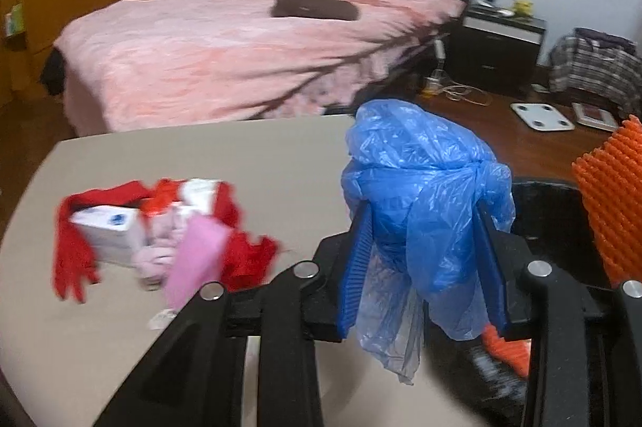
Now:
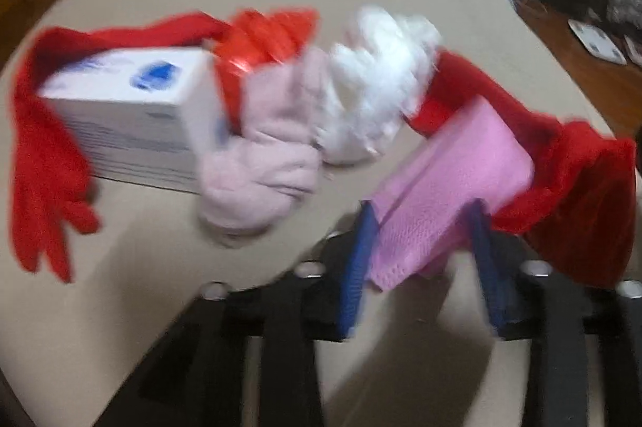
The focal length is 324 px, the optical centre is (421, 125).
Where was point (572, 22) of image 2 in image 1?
[514, 104]
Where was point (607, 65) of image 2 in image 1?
[553, 136]
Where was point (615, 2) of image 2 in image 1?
[555, 73]
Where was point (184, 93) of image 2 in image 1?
[127, 227]
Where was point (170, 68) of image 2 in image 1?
[122, 216]
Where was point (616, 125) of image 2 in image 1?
hidden
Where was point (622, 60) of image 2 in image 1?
[569, 126]
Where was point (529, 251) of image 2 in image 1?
on the gripper
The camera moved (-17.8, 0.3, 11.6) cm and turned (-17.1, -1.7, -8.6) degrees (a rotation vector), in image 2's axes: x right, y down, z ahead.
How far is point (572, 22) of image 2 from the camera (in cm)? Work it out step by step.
Match in image 1: (514, 104)
Lens distortion: too large to triangulate
Estimated depth ≈ 157.9 cm
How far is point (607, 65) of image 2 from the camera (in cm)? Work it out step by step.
Match in image 1: (553, 136)
Lens distortion: too large to triangulate
Estimated depth ≈ 137.7 cm
